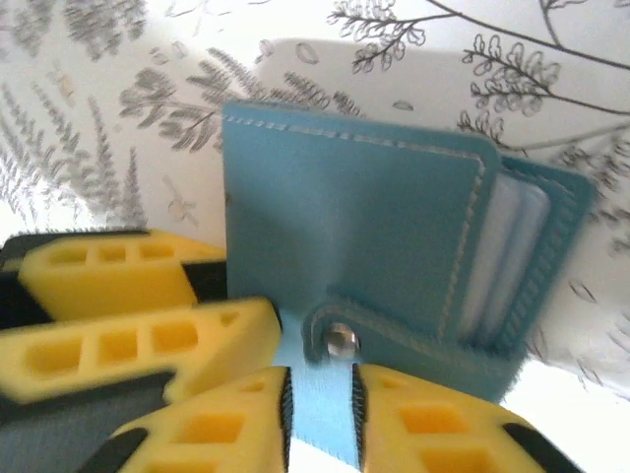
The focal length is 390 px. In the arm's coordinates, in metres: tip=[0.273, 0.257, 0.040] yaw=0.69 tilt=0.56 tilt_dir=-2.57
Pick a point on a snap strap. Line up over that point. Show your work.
Snap strap: pixel (340, 340)
Where the gripper would land: (339, 363)
Error right in the picture ≈ 0.001 m
Error up in the picture ≈ 0.008 m
Picture right, in the arm's axes = (cos(yaw), sin(yaw)) = (cos(0.69), sin(0.69)) = (0.771, 0.637)
Picture up, in the arm's axes = (-sin(yaw), cos(yaw)) = (-0.637, 0.771)
Move = error right × picture right + error up × picture up = 0.001 × (0.771, 0.637) + 0.008 × (-0.637, 0.771) = (-0.004, 0.007) m
Goal = tip + move = (0.273, 0.257) + (-0.004, 0.007) = (0.269, 0.264) m
Distance to move = √((-0.004)² + 0.007²) = 0.008 m
Already lined up (within 0.02 m)? 0.008 < 0.02, so yes
